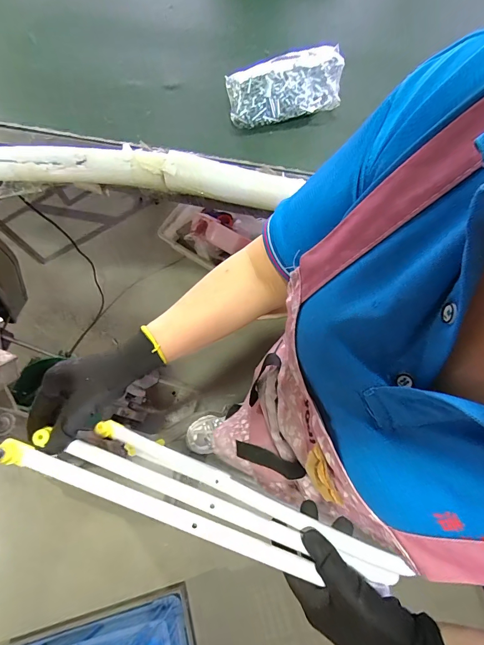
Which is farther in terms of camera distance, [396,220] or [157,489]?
[157,489]

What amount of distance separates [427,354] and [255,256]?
0.758 feet

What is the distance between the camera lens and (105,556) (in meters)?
1.207

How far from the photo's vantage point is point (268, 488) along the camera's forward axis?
2.124 ft

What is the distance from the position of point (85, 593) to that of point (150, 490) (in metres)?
1.246

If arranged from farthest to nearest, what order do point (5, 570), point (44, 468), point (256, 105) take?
point (5, 570) > point (256, 105) > point (44, 468)

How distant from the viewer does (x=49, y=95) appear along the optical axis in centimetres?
95.4

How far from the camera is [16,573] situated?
1.397 metres

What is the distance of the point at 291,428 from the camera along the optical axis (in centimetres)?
38.5

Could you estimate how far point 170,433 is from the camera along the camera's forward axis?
1.250m

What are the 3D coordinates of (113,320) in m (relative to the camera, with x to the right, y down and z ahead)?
(-0.621, -0.012, 1.644)

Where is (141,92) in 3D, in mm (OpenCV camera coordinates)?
(-268, -612, 905)

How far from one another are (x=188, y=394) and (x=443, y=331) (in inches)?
48.68

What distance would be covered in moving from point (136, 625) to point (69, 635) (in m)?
0.243

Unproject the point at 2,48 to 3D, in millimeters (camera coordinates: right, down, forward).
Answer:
(-658, -753, 935)

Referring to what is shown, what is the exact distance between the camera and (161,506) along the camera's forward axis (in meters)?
0.337

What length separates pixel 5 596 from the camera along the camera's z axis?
139.2 centimetres

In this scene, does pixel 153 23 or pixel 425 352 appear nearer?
pixel 425 352

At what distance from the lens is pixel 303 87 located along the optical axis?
2.613 ft

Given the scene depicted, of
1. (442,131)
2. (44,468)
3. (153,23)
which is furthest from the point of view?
(153,23)

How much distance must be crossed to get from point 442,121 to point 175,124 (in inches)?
33.19

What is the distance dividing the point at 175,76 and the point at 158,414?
109.0cm

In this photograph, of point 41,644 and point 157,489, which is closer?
point 157,489
